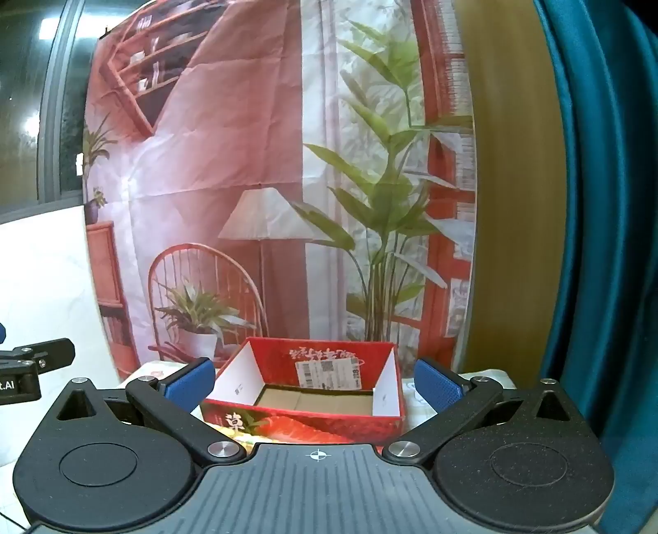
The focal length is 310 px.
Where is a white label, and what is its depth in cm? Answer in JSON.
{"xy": [339, 373], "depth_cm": 61.7}
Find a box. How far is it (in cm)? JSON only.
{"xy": [284, 390], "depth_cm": 64.9}
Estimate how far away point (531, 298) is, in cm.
64.2
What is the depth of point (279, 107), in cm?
62.8
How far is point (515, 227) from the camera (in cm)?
60.6
